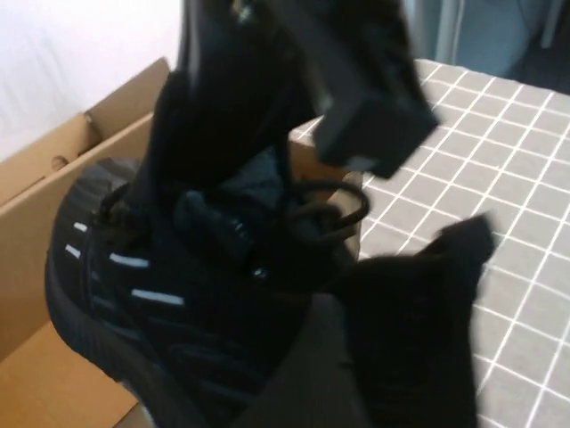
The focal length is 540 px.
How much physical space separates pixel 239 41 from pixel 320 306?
76 millimetres

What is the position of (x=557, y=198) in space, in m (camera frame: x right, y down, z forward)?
(0.286, -0.029, 0.567)

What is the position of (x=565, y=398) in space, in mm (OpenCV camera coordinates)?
(214, 130, 411)

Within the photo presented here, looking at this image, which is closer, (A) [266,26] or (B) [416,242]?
(A) [266,26]

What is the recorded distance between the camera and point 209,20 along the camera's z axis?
0.456 feet

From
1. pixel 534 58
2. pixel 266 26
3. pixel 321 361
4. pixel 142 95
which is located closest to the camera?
pixel 321 361

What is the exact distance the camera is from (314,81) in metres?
0.127

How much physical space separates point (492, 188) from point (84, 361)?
1.443ft

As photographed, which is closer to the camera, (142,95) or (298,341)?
(298,341)

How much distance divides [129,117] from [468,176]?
384 mm

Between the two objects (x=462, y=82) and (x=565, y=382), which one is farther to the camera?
(x=462, y=82)

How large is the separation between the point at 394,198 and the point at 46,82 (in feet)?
1.324

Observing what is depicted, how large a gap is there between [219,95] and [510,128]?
0.588m

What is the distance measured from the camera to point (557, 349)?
0.441 m

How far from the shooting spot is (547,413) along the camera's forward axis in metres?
0.404

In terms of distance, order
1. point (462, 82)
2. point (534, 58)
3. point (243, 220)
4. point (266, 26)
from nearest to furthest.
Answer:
point (266, 26), point (243, 220), point (462, 82), point (534, 58)

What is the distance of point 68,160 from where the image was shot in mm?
648

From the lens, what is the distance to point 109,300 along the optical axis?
195mm

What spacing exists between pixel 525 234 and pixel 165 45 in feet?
1.620

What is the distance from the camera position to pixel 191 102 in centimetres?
15.9

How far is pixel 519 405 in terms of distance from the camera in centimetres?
41.1

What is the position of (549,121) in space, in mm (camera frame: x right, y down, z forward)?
(326, -127, 663)

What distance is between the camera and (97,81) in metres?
0.655
